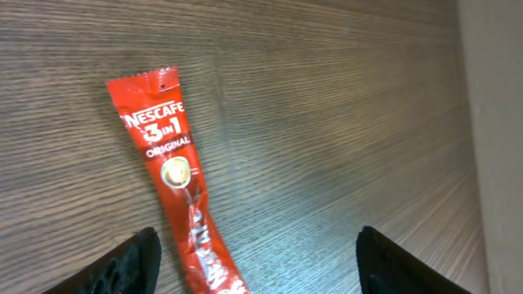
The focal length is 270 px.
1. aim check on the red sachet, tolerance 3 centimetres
No
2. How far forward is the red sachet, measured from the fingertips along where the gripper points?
5.6 centimetres
